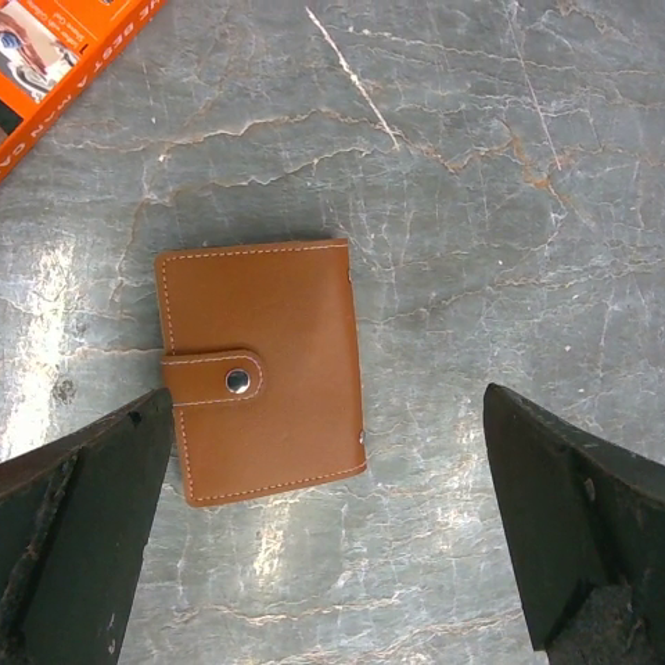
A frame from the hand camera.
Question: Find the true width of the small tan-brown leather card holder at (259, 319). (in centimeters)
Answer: 8.1

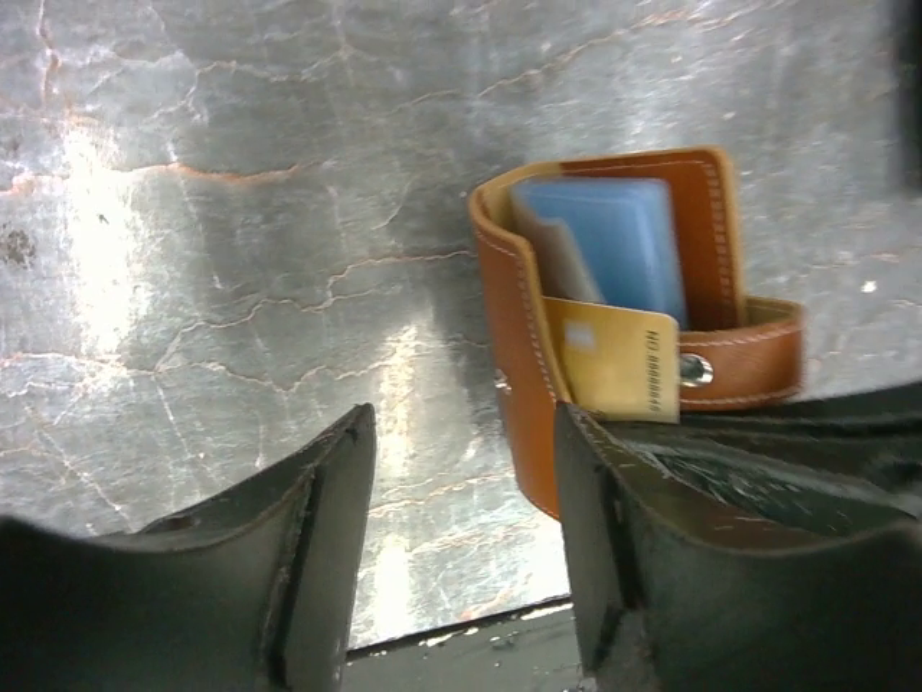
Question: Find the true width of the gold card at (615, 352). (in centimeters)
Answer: 3.3

